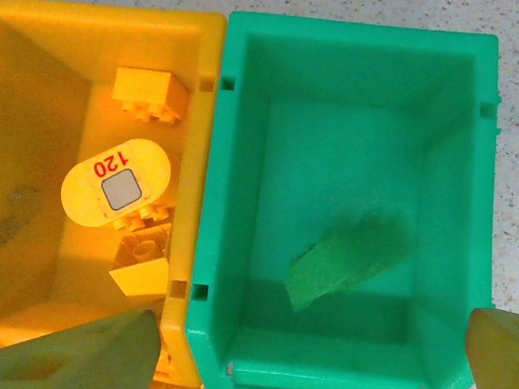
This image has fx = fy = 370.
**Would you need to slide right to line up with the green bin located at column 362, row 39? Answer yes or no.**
Yes.

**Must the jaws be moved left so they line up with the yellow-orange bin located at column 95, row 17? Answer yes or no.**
Yes.

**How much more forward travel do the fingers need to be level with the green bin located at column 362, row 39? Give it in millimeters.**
108 mm.

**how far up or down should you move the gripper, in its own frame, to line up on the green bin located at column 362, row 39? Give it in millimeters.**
Up: 59 mm.

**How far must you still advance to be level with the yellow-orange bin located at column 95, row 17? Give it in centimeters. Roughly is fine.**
12 cm.

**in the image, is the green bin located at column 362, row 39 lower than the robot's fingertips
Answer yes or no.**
No.

